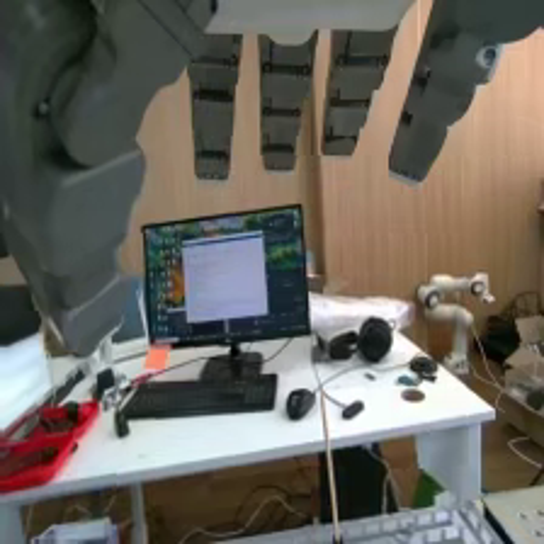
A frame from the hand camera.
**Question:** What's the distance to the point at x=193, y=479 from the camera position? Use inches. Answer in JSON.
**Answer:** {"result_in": 73.3}

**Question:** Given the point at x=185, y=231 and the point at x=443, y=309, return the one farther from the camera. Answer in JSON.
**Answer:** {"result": "point at x=443, y=309"}

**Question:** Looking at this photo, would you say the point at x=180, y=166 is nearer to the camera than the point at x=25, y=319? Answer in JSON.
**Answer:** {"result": false}

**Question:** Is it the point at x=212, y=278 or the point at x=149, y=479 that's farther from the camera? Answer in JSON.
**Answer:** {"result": "point at x=212, y=278"}

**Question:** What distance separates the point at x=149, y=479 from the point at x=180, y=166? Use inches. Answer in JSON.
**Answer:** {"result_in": 84.4}

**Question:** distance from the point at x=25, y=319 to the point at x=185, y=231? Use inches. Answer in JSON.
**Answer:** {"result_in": 24.5}

